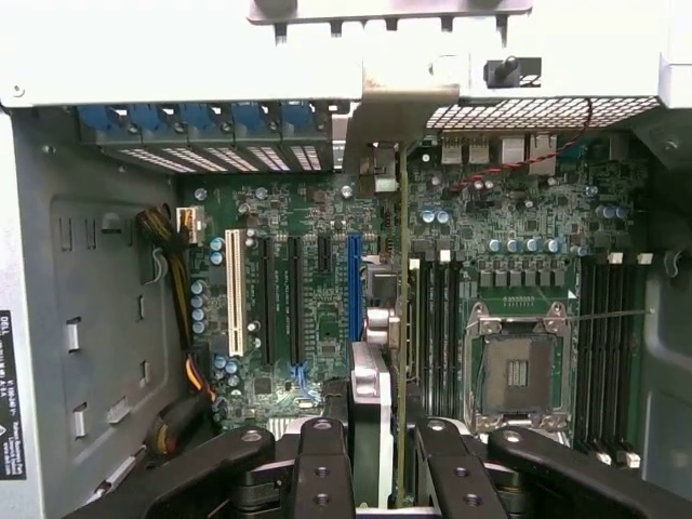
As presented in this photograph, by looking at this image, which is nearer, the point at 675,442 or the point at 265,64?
the point at 265,64

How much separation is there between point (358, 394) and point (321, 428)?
1.9 cm

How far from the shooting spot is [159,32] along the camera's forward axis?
5.44 inches

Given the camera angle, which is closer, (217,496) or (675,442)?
(217,496)

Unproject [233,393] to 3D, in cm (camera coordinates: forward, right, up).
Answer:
(29.9, -7.9, -9.0)

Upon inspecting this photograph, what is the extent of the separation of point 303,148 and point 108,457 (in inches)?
6.89

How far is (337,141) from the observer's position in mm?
190

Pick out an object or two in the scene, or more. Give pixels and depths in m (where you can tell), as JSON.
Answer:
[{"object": "motherboard", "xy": [314, 357], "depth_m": 0.298}, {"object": "gpu", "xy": [402, 270]}, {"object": "CPU socket", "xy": [519, 373], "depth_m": 0.300}]

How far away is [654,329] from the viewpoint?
29.4 cm

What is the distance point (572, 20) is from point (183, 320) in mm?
266

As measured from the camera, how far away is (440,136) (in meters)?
0.265

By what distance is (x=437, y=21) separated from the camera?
0.300 metres

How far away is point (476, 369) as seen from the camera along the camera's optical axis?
0.299m

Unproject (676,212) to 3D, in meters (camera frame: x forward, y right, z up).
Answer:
(0.270, 0.213, 0.034)

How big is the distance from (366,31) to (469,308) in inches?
8.24

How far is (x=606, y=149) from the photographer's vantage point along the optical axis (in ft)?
0.917

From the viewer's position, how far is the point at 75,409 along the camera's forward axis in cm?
17.8

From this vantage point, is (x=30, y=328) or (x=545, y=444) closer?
(x=545, y=444)
